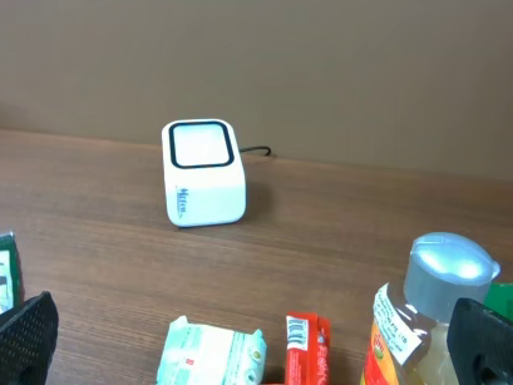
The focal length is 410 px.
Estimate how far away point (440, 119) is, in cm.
57.1
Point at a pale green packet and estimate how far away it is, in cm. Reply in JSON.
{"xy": [213, 356], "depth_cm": 26.7}
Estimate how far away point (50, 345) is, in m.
0.092
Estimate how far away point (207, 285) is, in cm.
37.8
